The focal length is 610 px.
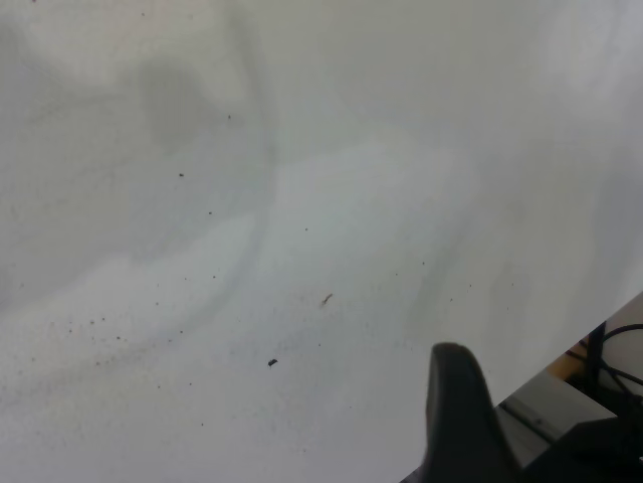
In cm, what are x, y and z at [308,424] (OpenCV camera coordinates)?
(-0.9, 7.9, 27.7)

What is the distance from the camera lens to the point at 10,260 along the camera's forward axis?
6.76 inches

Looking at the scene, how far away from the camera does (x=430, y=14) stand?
8.74 inches

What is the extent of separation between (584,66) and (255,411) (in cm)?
21.4

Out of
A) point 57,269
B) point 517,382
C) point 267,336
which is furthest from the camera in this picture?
point 517,382

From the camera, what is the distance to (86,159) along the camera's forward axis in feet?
0.57

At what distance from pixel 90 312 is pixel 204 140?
0.06 m

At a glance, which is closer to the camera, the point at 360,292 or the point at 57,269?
the point at 57,269

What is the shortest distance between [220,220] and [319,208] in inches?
1.60

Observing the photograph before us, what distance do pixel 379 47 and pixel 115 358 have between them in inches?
5.44

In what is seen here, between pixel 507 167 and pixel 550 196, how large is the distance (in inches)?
1.76

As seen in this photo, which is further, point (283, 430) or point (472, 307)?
point (472, 307)

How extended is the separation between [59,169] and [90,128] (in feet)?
0.05

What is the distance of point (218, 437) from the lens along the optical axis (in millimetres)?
246

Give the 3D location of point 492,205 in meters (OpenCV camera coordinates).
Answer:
(0.078, -0.020, 0.291)

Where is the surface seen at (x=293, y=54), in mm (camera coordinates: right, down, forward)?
(-11, -62, 197)

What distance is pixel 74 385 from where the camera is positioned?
200 mm

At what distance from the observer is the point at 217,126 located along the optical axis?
0.627ft

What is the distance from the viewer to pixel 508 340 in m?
0.35

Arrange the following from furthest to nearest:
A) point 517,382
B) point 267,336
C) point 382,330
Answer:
point 517,382, point 382,330, point 267,336

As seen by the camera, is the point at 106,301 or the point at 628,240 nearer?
the point at 106,301

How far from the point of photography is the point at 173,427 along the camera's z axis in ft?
0.76

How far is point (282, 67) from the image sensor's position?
19.6 centimetres
